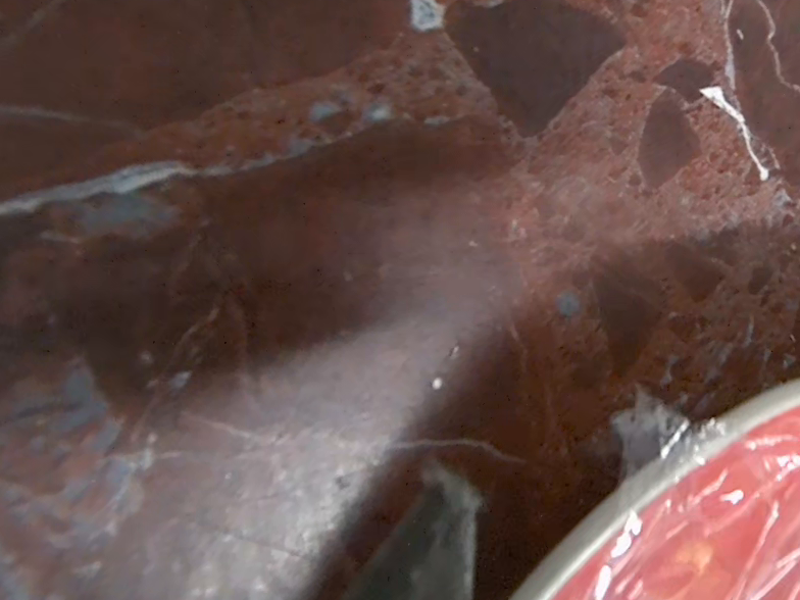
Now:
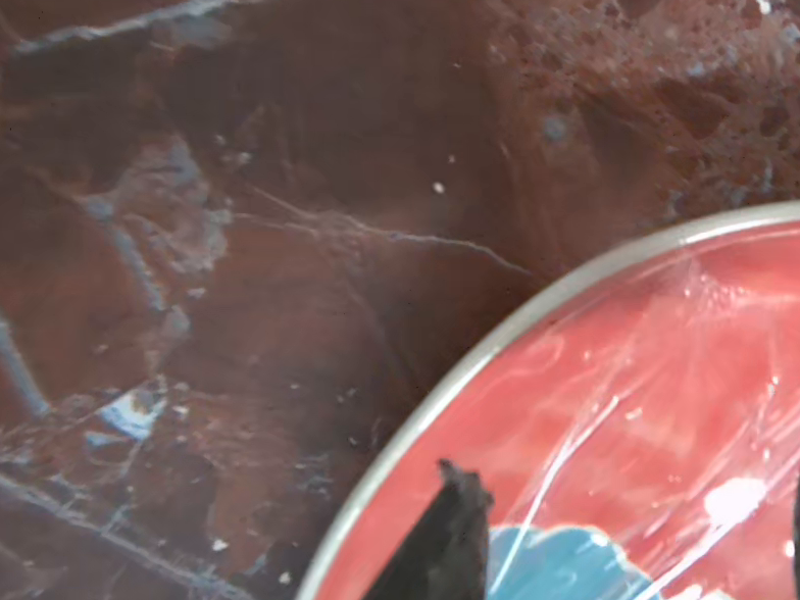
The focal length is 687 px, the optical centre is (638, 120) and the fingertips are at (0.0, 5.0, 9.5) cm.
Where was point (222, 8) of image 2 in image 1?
[167, 183]
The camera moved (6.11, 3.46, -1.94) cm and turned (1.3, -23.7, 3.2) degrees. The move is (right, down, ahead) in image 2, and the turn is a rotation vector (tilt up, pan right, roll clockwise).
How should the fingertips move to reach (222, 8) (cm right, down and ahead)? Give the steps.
In image 1: (167, 183)
Lens distortion: small
Without the rotation = (167, 183) rotated by (-1.3, 23.7, -3.2) degrees = (511, 202)
Shift in x = 511 - 222 = 289 px
Pixels from centre = 511 - 638 = -127 px
Depth = (focal length * move right - pixels from centre * move ahead) / shift = (687 * 6.11 - (-127) * (-1.94)) / 289 = (4197.57 - 246.38) / 289 = 3951.19 / 289 = 13.7 cm
Right of the camera = (x - centre x) * depth / focal length = (222 - 638) * 13.7 / 687 = -8.3 cm
Down from the camera = (y - centre y) * depth / focal length = (8 - 120) * 13.7 / 687 = -2.2 cm
From the fingertips = (right, down, depth) - fingertips = (-8.3, -2.2, 13.7) - (0.0, 5.0, 9.5) = (-8.3, -7.2, 4.2) cm
If I closed now, would that point be between the fingertips? no
